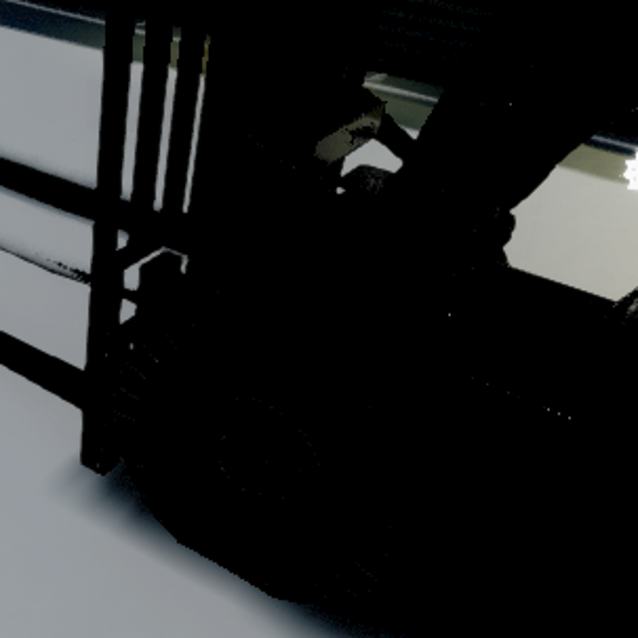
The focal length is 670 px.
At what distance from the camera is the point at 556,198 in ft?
13.4

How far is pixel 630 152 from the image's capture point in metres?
5.41

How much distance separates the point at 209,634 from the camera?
159cm

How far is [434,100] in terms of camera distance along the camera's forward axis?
581 centimetres

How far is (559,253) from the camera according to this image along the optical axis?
132 inches

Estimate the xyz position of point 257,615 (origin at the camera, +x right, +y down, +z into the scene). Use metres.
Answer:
(-0.16, 0.70, 1.66)

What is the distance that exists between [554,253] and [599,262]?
0.19m

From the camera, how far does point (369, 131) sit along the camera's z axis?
190 centimetres

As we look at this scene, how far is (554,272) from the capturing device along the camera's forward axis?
3140 millimetres

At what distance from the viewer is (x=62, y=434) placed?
2.00 meters

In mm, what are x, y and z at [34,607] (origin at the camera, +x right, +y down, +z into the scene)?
(-659, 665, 1516)

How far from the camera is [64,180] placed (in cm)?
299

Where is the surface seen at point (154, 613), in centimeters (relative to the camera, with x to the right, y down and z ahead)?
(-39, 69, 159)
